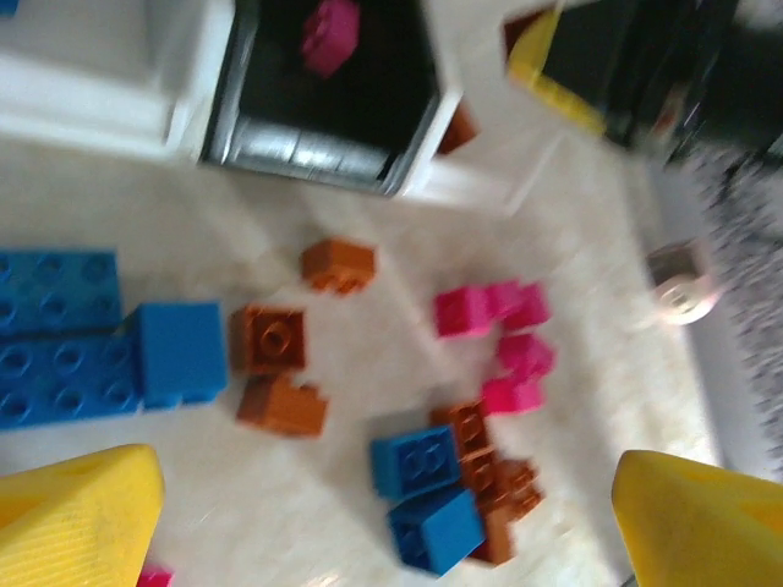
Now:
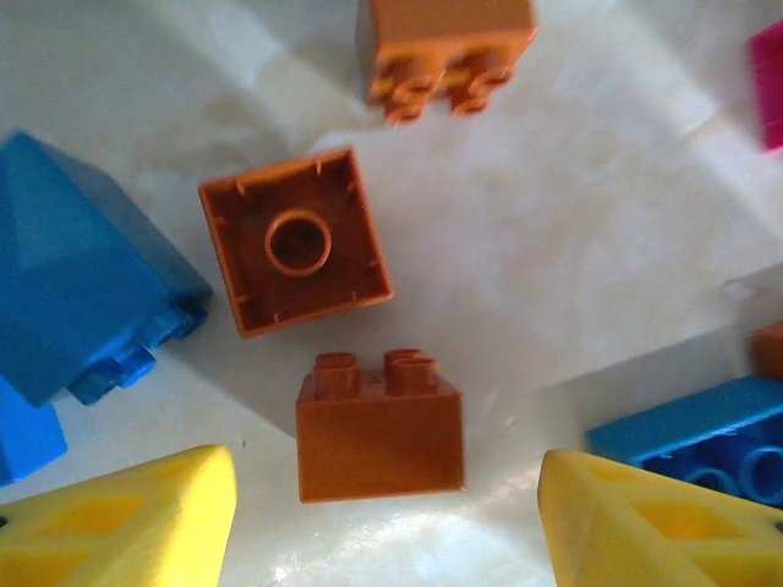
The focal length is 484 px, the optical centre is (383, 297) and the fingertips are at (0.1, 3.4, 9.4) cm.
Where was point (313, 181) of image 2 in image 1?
[284, 318]
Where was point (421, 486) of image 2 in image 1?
[305, 431]
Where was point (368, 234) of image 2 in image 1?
[304, 341]
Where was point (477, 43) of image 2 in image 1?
[356, 274]
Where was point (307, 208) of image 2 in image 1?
[278, 328]
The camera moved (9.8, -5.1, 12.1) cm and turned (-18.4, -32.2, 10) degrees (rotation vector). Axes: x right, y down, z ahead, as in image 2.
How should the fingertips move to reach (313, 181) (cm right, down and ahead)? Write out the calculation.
In image 1: (284, 318)
Lens distortion: small
Corrected for the turn = (284, 318) rotated by (18.4, 32.2, -10) degrees = (559, 145)
Shift in x = 559 - 313 = 246 px
Pixels from centre = 559 - 383 = 176 px
Depth = (focal length * move right - pixels from centre * move ahead) / shift = (484 * 9.8 - 176 * 12.1) / 246 = (4743.2 - 2129.6) / 246 = 2613.6 / 246 = 10.6 cm
Right of the camera = (x - centre x) * depth / focal length = (313 - 383) * 10.6 / 484 = -1.5 cm
Down from the camera = (y - centre y) * depth / focal length = (181 - 297) * 10.6 / 484 = -2.5 cm
From the fingertips = (right, down, depth) - fingertips = (-1.5, -2.5, 10.6) - (0.1, 3.4, 9.4) = (-1.6, -5.9, 1.2) cm
Between the fingers? no
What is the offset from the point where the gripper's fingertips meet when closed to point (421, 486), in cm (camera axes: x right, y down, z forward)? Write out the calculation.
In image 1: (305, 431)
Lens distortion: small
Corrected for the turn = (305, 431) rotated by (18.4, 32.2, -10) degrees = (600, 260)
Shift in y = 260 - 486 = -226 px
Pixels from centre = 260 - 297 = -37 px
Depth = (focal length * move down - pixels from centre * move ahead) / shift = (484 * (-5.1) - (-37) * 12.1) / (-226) = (-2468.4 - (-447.7)) / (-226) = -2020.7 / (-226) = 8.9 cm
Right of the camera = (x - centre x) * depth / focal length = (421 - 383) * 8.9 / 484 = 0.7 cm
Down from the camera = (y - centre y) * depth / focal length = (486 - 297) * 8.9 / 484 = 3.5 cm
From the fingertips = (right, down, depth) - fingertips = (0.7, 3.5, 8.9) - (0.1, 3.4, 9.4) = (0.6, 0.1, -0.5) cm
Between the fingers? yes
